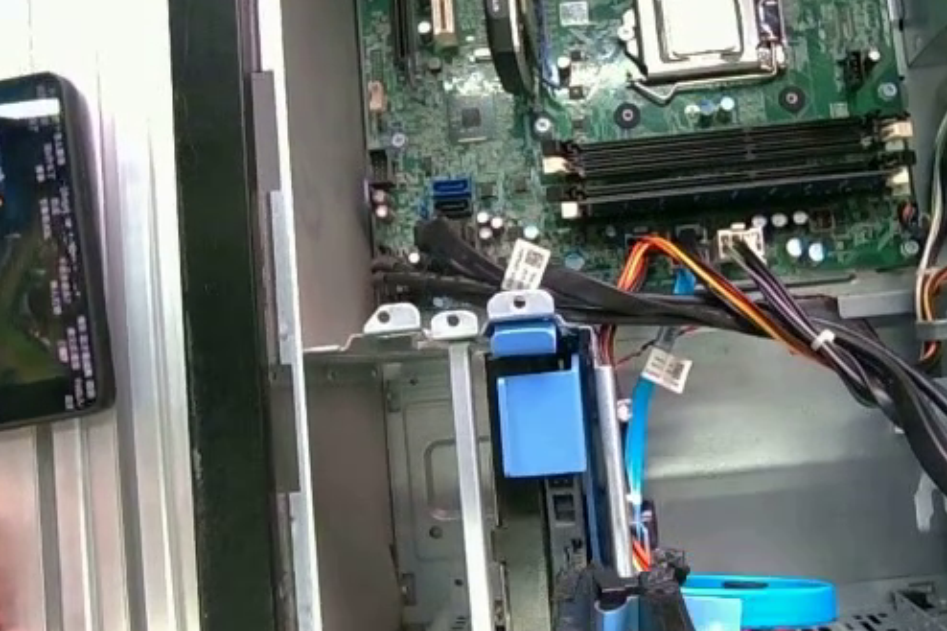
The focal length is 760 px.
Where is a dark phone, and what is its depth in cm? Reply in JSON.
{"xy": [25, 248], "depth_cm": 35.6}
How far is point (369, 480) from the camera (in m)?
0.314
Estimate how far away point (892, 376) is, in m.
0.266
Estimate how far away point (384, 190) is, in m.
0.344
